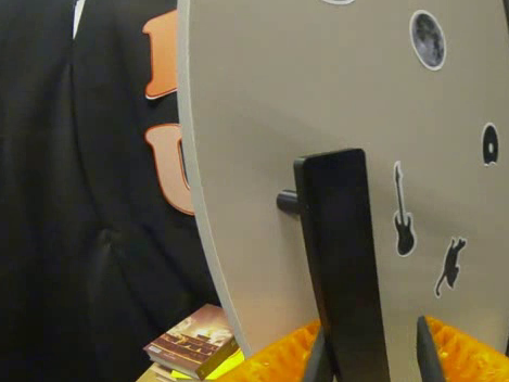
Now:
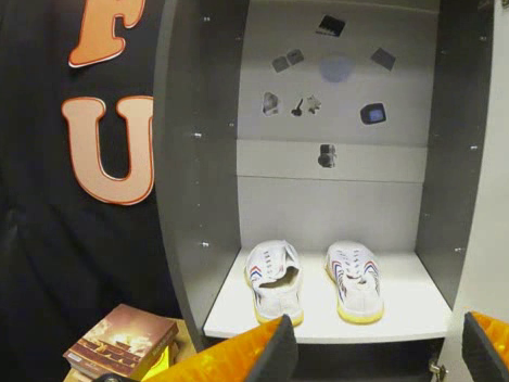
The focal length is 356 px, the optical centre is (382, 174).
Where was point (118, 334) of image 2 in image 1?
[200, 329]
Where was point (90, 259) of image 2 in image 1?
[181, 264]
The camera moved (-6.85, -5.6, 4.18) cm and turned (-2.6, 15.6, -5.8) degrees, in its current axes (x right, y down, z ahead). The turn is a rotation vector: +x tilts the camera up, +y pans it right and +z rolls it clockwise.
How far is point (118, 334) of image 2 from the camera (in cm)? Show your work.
Same point in image 1: (200, 329)
Lens distortion: too large to triangulate
Depth ≈ 48.5 cm
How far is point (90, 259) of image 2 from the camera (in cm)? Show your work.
Same point in image 1: (181, 264)
Lens distortion: too large to triangulate
Depth ≈ 61.1 cm
